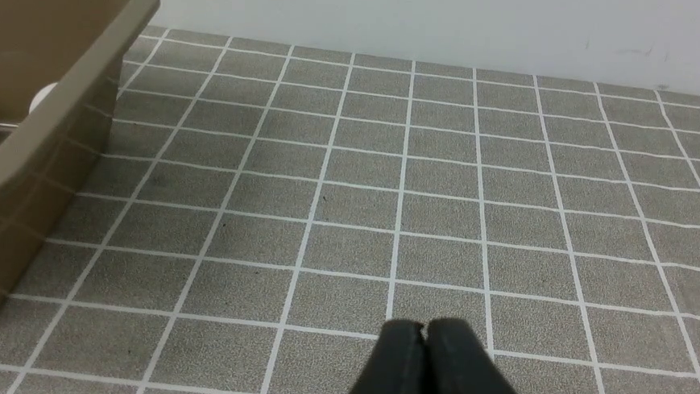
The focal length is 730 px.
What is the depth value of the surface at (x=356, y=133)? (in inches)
19.3

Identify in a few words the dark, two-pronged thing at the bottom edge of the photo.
The gripper's fingertips

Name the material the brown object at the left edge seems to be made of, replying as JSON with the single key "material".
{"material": "cardboard"}

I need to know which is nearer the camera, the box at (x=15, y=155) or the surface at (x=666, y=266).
box at (x=15, y=155)

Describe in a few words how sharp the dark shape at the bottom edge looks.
Blurry and out of focus

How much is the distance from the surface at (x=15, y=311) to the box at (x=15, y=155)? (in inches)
3.4

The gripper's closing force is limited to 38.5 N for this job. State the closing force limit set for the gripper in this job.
38.5 N

